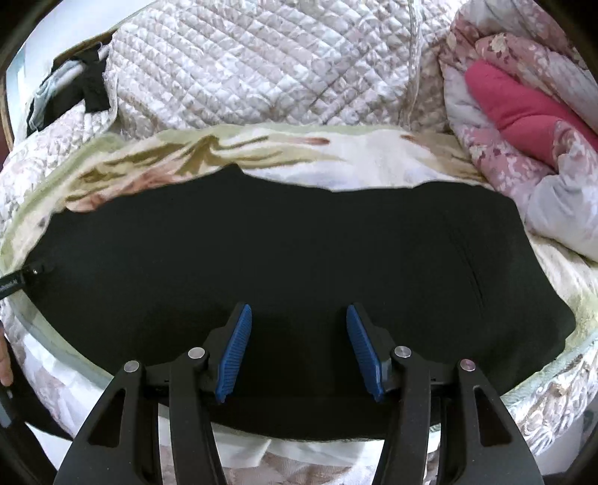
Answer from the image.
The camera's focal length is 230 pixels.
Q1. What distance separates point (197,263) from the camera? Answer in a sentence.
A1. I'd say 0.150 metres.

Q2. Find the distance between point (168,346) and the camera. Tell me briefly.
A2. 0.113 metres, roughly.

Q3. what is distance of point (370,363) to the camera
Tell me briefly.
A3. Roughly 0.074 metres.

Q4. What's the camera's distance to point (441,78)? Tell me briefly.
A4. Around 0.314 metres.

Q5. What depth does the camera see point (197,189) at? Tell me briefly.
A5. Around 0.213 metres.

Q6. What's the spatial distance between point (441,78) and point (197,189)? Answer in a sentence.
A6. I get 0.525 metres.

Q7. Of the two, point (222,193) and point (286,225), which one is farther back? Tell me briefly.
A7. point (222,193)

Q8. Taking depth into account, what's the distance between point (168,346) and point (286,225)? Tell me briefly.
A8. approx 0.117 metres

